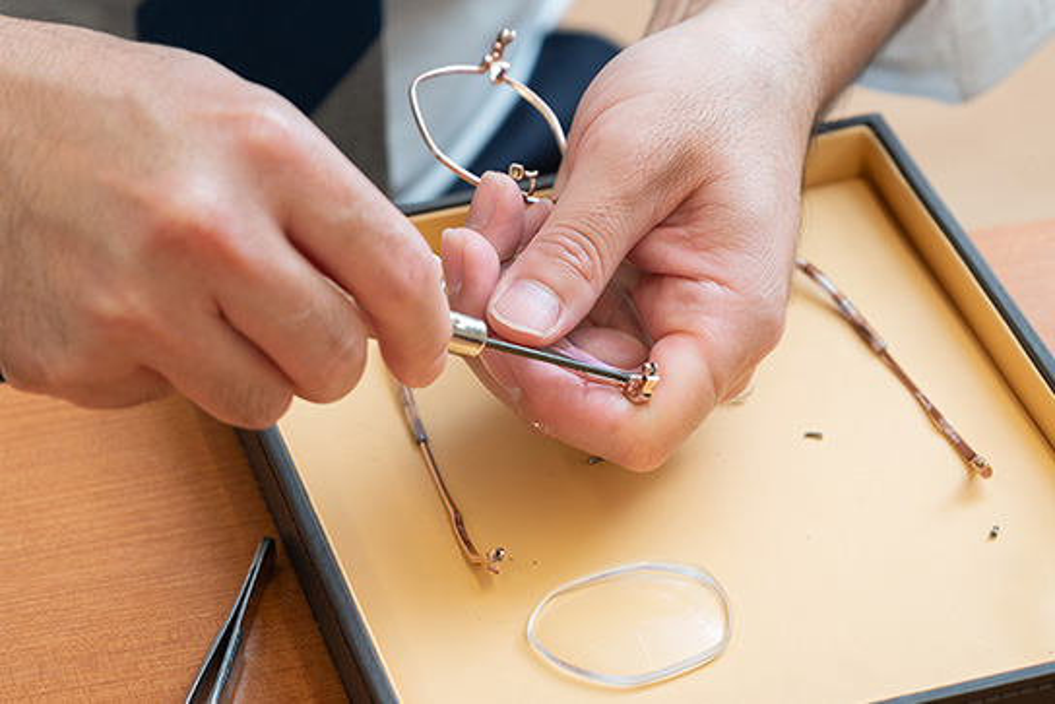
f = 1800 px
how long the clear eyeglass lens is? 5.2 cm
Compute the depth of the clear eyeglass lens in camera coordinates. 46.1 cm
